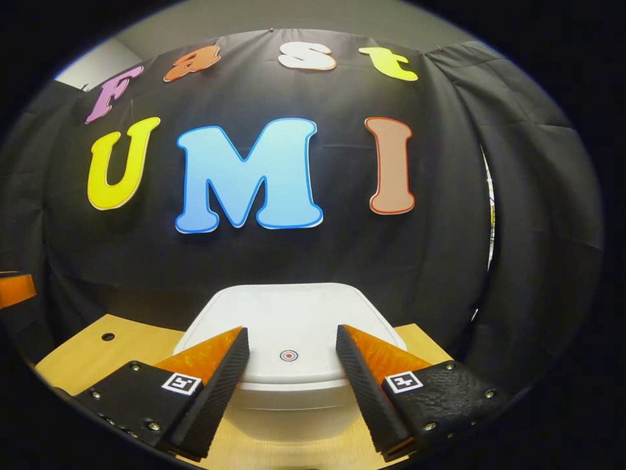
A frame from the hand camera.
Does the white desktop bin located at (290, 391) appear closer to the camera than the point at (192, 367) in this picture? (Y/N)
=> N
depth from camera for the point at (139, 292)
(in cm)
=> 43.3
Estimate the true distance between the point at (268, 395) and the white desktop bin located at (290, 391). (in cm)
=> 1.8
Identify the one closer to the camera: the point at (268, 395) or the point at (210, 184).
=> point at (268, 395)
Along the viewing direction, how far away is the point at (178, 266), in cm?
=> 44.3
Depth estimate for the point at (330, 141), please. (in cm)
=> 45.6
distance from camera to the point at (370, 175), in cm?
=> 48.5
